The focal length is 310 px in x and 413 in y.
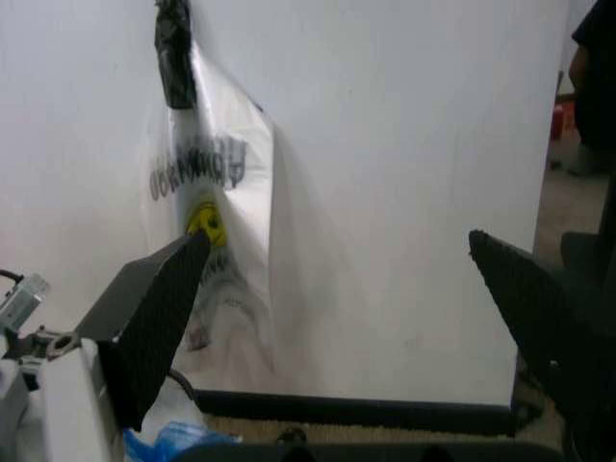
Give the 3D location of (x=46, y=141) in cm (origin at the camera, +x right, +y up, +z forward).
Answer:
(-44.3, 12.1, 53.4)

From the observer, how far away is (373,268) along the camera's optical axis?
47.0 centimetres

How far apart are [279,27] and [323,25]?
0.057 metres

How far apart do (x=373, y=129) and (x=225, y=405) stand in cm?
53.7

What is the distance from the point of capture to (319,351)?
1.865 feet

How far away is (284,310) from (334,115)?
0.263 meters

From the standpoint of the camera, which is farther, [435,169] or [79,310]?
[79,310]

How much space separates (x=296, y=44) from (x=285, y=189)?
146mm

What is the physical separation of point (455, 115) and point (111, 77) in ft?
1.623

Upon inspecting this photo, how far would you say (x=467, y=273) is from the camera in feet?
1.486

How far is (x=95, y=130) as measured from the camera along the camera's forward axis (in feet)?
1.661

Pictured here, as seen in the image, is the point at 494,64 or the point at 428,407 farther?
the point at 428,407

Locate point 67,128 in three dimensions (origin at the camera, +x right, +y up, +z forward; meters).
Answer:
(-0.394, 0.133, 0.518)

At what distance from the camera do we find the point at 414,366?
0.545 m

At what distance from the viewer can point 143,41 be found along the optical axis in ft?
1.469

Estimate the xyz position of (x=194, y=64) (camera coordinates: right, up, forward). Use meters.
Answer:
(-0.151, 0.176, 0.430)

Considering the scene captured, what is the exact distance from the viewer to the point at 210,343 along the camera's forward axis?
1.771 ft

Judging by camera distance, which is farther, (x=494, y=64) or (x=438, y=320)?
(x=438, y=320)

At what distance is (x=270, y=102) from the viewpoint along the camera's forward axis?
42.7 cm

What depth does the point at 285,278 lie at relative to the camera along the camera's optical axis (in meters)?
0.514
